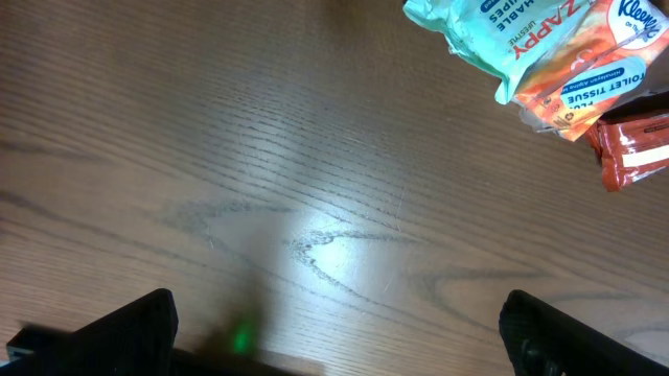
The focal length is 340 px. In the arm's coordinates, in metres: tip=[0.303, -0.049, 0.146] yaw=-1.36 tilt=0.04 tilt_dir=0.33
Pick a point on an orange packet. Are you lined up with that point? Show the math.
Orange packet: pixel (593, 71)
Where the gripper would land: (338, 144)
Gap right in the picture: about 0.139 m
Gap up in the picture: about 0.055 m
Picture right, in the arm's axes = (cos(yaw), sin(yaw)) = (cos(-1.36), sin(-1.36)) = (0.209, -0.978)
Picture up, in the arm's axes = (-sin(yaw), cos(yaw)) = (0.978, 0.209)
Move = gap right * picture right + gap up * picture up = 0.139 * (0.209, -0.978) + 0.055 * (0.978, 0.209) = (0.083, -0.124) m
New position = tip + move = (0.303, -0.049) + (0.083, -0.124) = (0.386, -0.173) m
Length of the move = sqrt(0.083^2 + (-0.124)^2) = 0.149 m
Lined up (within 0.02 m)? 0.149 >= 0.02, so no
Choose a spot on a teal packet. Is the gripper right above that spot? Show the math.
Teal packet: pixel (500, 31)
Where the gripper would land: (338, 144)
Gap right in the picture: about 0.081 m
Gap up in the picture: about 0.074 m
Picture right, in the arm's axes = (cos(yaw), sin(yaw)) = (cos(-1.36), sin(-1.36)) = (0.209, -0.978)
Picture up, in the arm's axes = (-sin(yaw), cos(yaw)) = (0.978, 0.209)
Move = gap right * picture right + gap up * picture up = 0.081 * (0.209, -0.978) + 0.074 * (0.978, 0.209) = (0.089, -0.064) m
New position = tip + move = (0.303, -0.049) + (0.089, -0.064) = (0.392, -0.113) m
Length of the move = sqrt(0.089^2 + (-0.064)^2) = 0.110 m
Lined up (within 0.02 m)? 0.110 >= 0.02, so no
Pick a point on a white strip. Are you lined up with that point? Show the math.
White strip: pixel (635, 160)
Where the gripper would land: (338, 144)
Gap right in the picture: about 0.186 m
Gap up in the picture: about 0.002 m
Picture right, in the arm's axes = (cos(yaw), sin(yaw)) = (cos(-1.36), sin(-1.36)) = (0.209, -0.978)
Picture up, in the arm's axes = (-sin(yaw), cos(yaw)) = (0.978, 0.209)
Move = gap right * picture right + gap up * picture up = 0.186 * (0.209, -0.978) + 0.002 * (0.978, 0.209) = (0.041, -0.181) m
New position = tip + move = (0.303, -0.049) + (0.041, -0.181) = (0.344, -0.230) m
Length of the move = sqrt(0.041^2 + (-0.181)^2) = 0.186 m
Lined up (within 0.02 m)? 0.186 >= 0.02, so no
